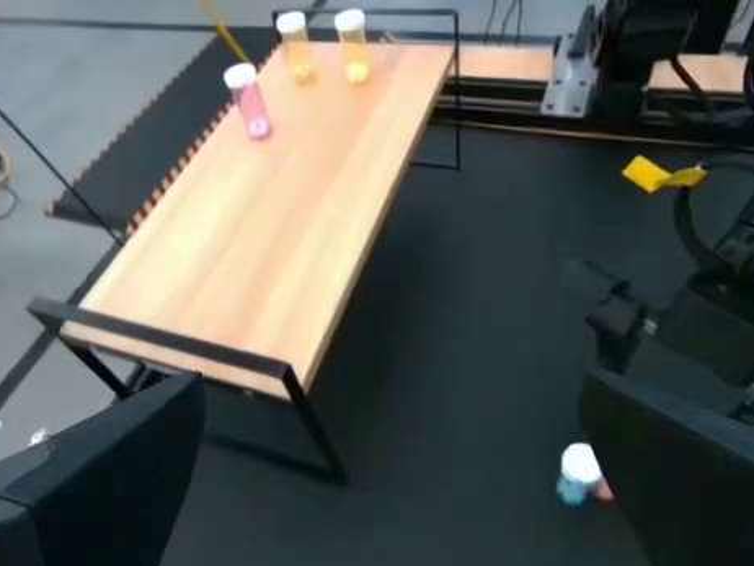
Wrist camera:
Which side of the image has the pink shelf bottle at (240,75) in it, right or left? Answer: Left.
Should a rope on the pink shelf bottle at (240,75) be pulled rightwards to centre it in the frame? Answer: Yes.
